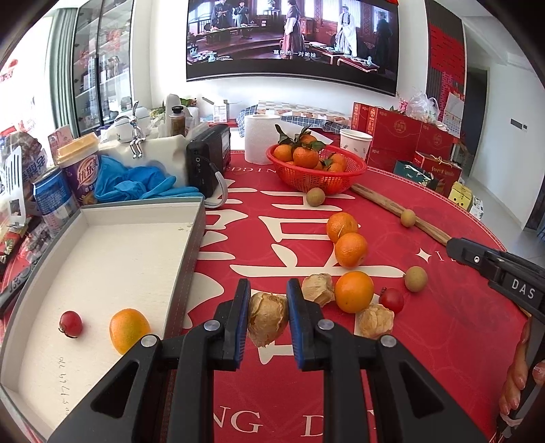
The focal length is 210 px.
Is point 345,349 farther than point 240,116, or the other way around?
point 240,116

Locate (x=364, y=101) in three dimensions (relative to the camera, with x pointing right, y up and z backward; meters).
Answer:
(0.877, 1.185, -1.467)

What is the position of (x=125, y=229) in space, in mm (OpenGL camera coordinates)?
(-192, 5, -237)

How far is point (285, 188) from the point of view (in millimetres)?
337

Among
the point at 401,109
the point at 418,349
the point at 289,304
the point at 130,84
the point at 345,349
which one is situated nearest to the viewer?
the point at 345,349

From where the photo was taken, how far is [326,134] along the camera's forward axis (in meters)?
1.356

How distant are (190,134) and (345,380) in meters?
0.335

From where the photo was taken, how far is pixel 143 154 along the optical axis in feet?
0.831

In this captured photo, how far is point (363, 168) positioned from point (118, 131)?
0.385 meters

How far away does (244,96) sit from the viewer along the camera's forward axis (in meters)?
1.540

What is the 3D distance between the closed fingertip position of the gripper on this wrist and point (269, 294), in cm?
2.2

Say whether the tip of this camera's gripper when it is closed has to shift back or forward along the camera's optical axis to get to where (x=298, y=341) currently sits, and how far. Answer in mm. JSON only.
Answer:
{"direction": "back", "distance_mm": 58}

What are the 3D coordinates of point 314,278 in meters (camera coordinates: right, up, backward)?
(0.038, -0.037, -0.163)

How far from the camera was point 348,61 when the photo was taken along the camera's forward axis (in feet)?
3.994

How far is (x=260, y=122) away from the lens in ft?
1.214

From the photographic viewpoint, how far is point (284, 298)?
0.109 metres

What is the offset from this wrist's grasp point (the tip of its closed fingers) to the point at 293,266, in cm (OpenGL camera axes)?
(2.6, 0.1, -7.5)

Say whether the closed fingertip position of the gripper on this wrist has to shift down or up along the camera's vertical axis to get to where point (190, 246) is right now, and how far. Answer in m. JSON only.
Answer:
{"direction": "up", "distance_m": 0.022}

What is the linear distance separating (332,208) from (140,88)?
206.3cm

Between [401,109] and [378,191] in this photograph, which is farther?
[401,109]

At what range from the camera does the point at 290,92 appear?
1510mm

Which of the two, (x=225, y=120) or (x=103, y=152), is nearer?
(x=103, y=152)

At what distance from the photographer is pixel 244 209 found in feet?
0.936

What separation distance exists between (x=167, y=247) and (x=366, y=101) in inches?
78.97

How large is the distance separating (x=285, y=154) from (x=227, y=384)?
0.319 metres

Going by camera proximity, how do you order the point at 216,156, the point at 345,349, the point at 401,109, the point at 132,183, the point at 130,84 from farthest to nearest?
the point at 401,109 > the point at 130,84 > the point at 216,156 > the point at 132,183 > the point at 345,349

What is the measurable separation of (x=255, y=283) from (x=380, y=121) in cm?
142.6
